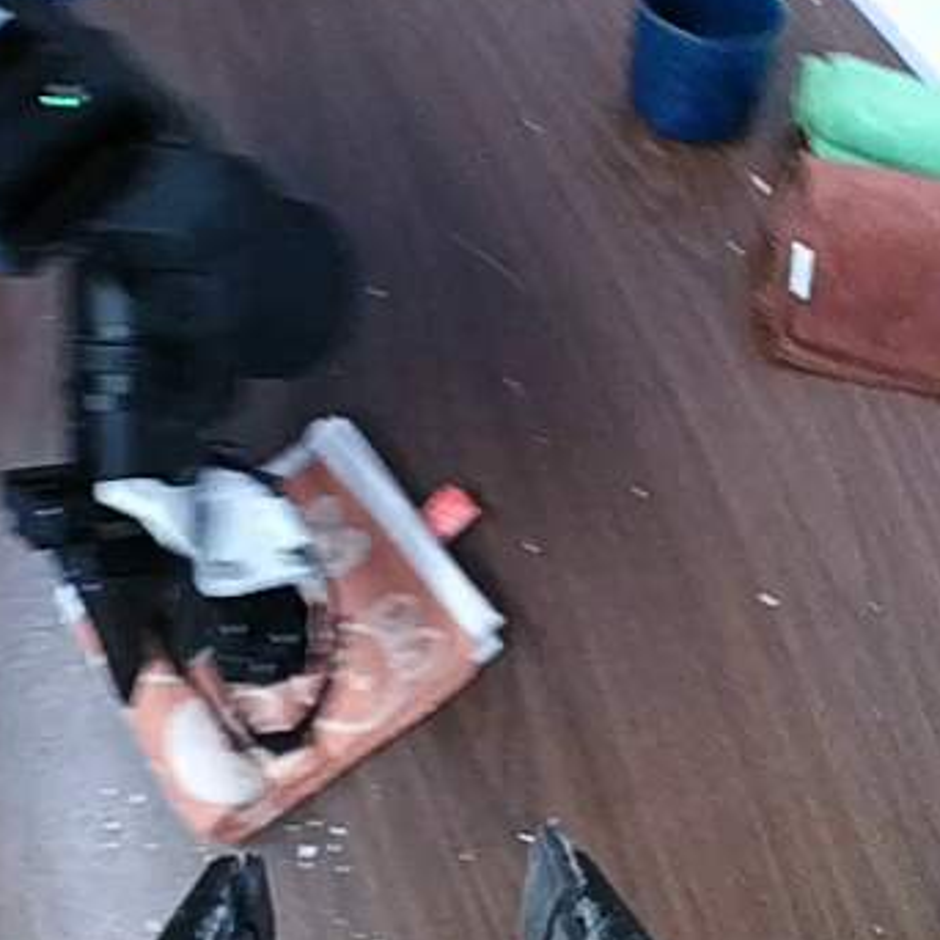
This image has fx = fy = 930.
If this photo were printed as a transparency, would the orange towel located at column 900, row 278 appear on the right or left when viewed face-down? Left
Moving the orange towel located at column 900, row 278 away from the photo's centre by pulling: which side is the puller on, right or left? Right
